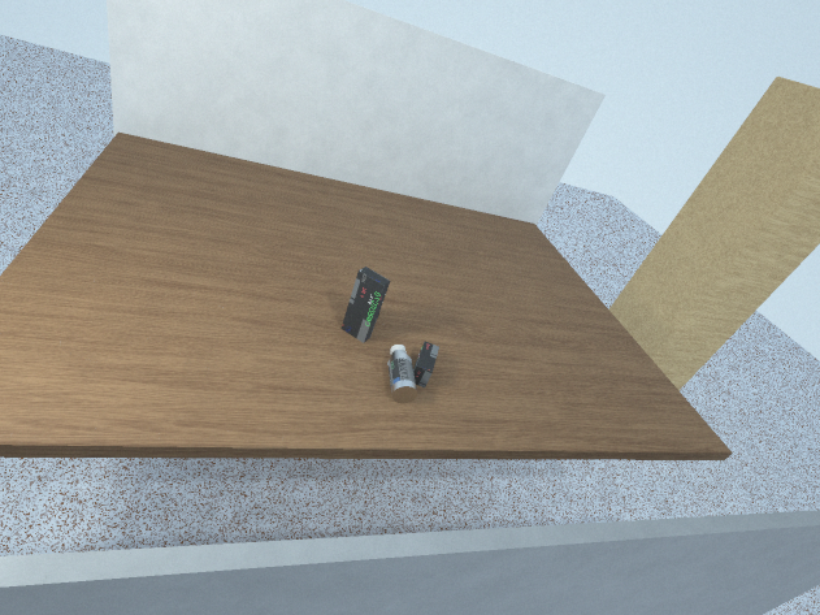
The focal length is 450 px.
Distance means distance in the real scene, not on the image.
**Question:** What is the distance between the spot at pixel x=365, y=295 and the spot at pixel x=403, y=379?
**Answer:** 17.6 centimeters

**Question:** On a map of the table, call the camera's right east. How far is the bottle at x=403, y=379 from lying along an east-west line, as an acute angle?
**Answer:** 82°

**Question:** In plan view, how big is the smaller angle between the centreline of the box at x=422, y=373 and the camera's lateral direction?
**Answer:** 77°

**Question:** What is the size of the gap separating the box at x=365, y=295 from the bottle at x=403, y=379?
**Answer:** 5.6 centimeters

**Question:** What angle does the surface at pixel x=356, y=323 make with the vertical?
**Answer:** 0°

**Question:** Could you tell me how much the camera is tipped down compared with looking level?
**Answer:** 33°

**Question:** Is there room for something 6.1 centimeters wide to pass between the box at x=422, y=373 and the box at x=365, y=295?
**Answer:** yes

